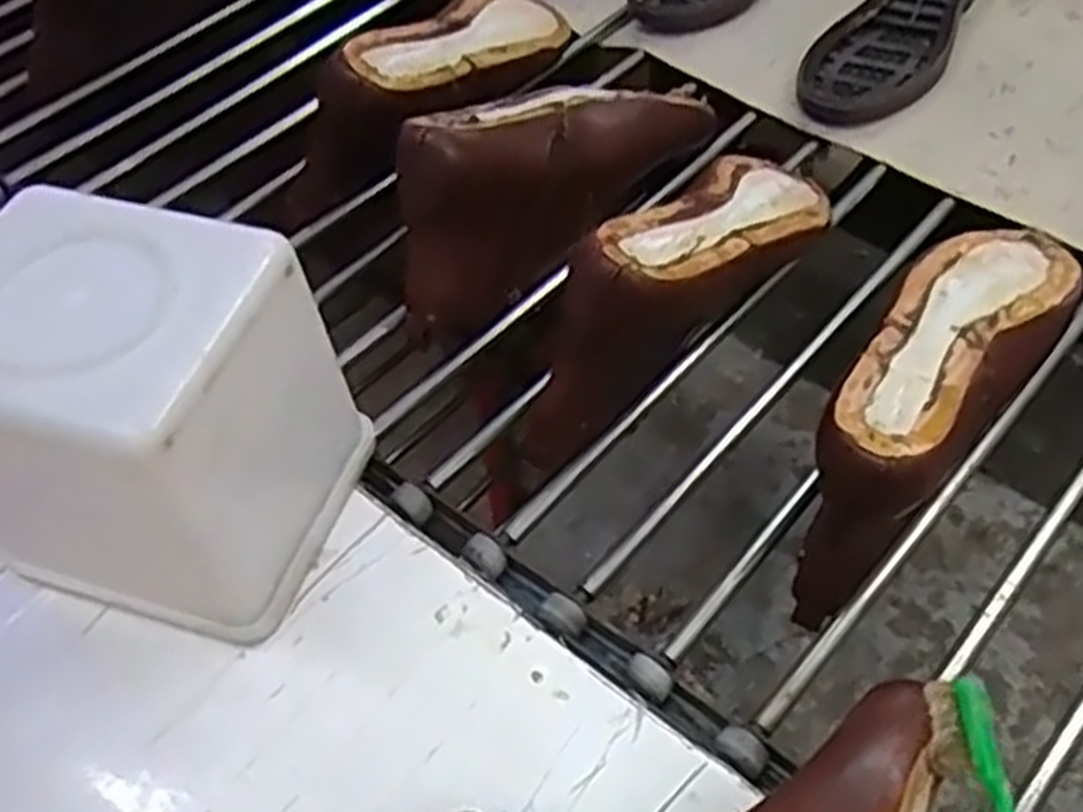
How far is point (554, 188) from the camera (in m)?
0.663
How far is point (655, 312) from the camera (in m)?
0.592
